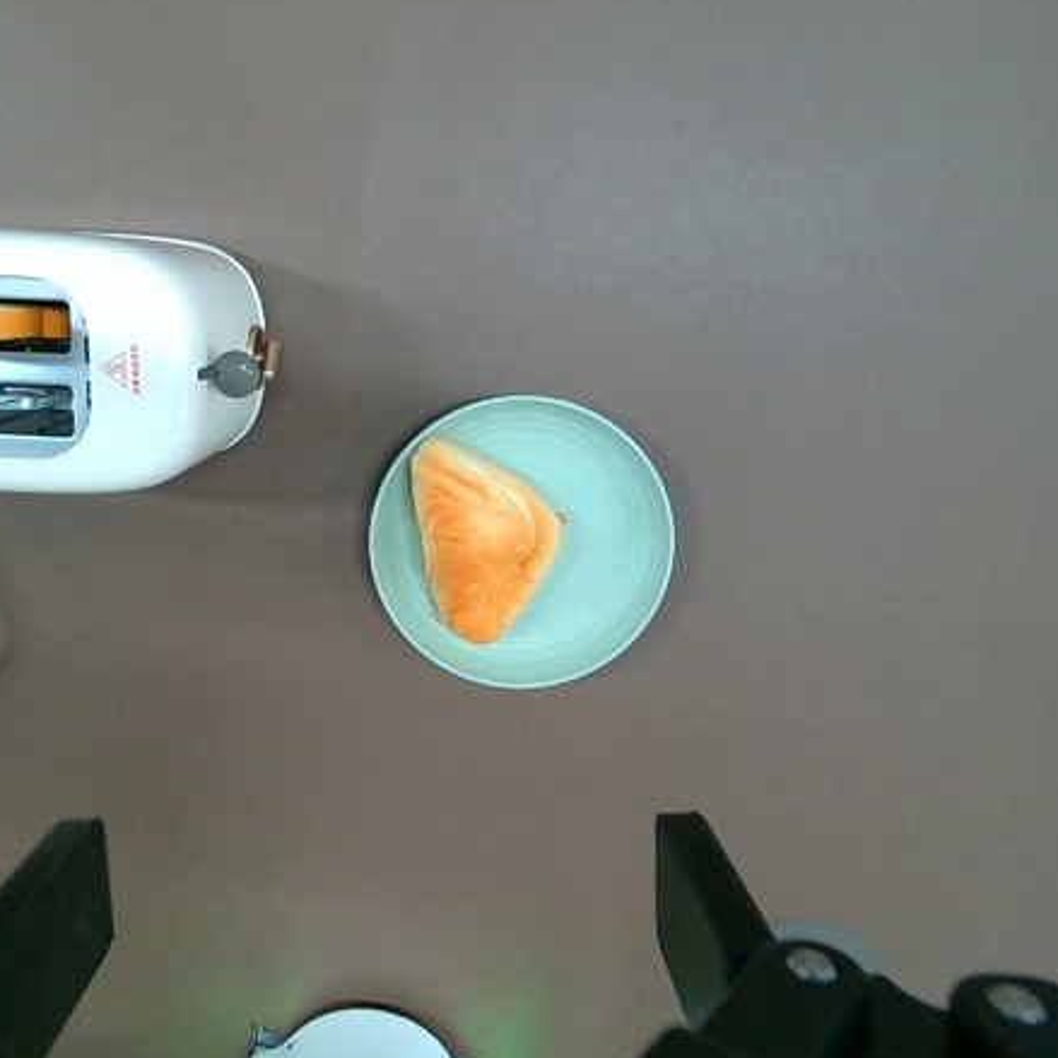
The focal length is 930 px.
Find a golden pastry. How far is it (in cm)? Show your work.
Position in the image: (485, 536)
Edges: (414, 504), (537, 590)
Apparent span = √((537 − 414)² + (590 − 504)²) = 150 px
Real span ≈ 10.0 cm
Distance from the camera = focal length × real span / apparent span = 930 × 10.0 / 150 = 62.0 cm
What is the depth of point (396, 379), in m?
0.610
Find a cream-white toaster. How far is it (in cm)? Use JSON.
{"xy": [8, 357], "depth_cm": 45.8}
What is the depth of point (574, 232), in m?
0.587
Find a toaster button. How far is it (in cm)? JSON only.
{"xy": [234, 374], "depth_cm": 47.4}
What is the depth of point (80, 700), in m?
0.665
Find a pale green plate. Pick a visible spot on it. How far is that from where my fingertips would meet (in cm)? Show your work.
Where the fingertips would meet: pixel (390, 808), depth ≈ 15.5 cm
Pale green plate: pixel (632, 536), depth ≈ 62.0 cm
Ahead = object depth − fingertip depth = 62.0 − 15.5 = 46.5 cm
Right of the fingertips ≈ 13.2 cm
Down from the fingertips ≈ -2.2 cm
Straight-line distance = √(ahead² + right² + down²) = √(46.5² + 13.2² + (-2.2)²) = 48.4 cm
